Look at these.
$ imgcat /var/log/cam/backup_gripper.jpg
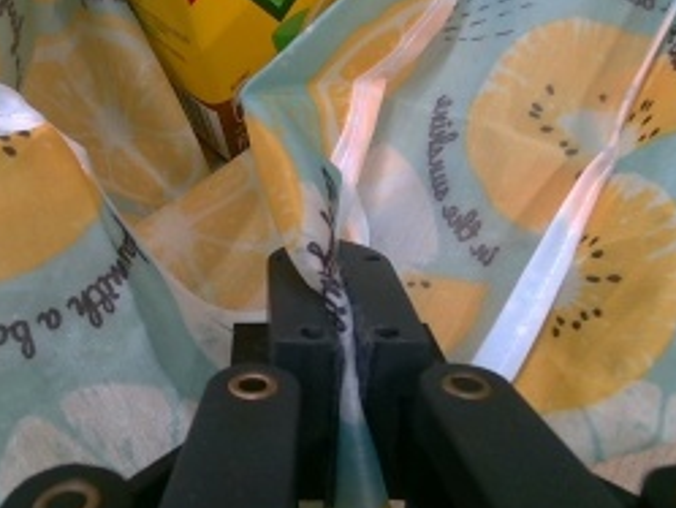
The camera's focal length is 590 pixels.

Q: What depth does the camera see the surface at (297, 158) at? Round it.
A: Approx. 10 cm
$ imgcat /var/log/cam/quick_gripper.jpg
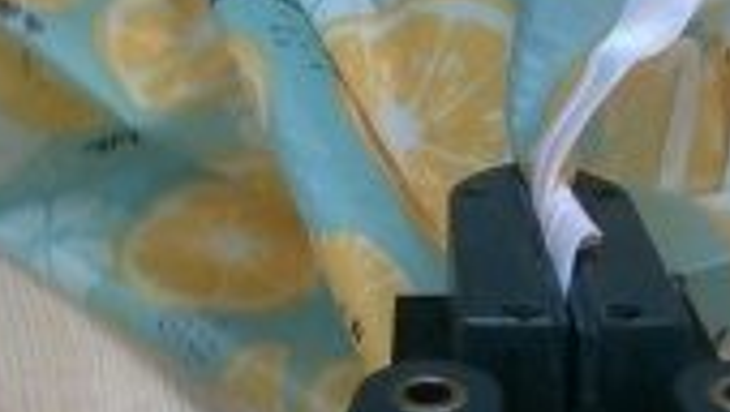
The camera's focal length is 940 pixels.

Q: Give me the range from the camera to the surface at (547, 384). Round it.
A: Approx. 8 cm
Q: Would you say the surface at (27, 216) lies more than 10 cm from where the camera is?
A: Yep
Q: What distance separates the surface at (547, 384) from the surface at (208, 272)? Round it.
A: Approx. 15 cm
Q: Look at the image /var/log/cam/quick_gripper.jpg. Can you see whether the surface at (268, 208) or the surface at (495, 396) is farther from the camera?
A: The surface at (268, 208)
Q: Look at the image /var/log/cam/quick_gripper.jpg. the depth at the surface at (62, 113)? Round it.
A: Approx. 22 cm
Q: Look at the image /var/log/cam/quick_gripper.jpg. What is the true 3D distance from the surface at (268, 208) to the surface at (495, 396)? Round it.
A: Approx. 15 cm
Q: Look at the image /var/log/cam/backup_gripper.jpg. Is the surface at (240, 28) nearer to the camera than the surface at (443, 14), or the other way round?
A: The surface at (240, 28)
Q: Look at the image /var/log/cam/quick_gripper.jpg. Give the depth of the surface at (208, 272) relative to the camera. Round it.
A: Approx. 22 cm
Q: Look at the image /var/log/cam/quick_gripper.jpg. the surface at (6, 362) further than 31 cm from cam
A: Nope
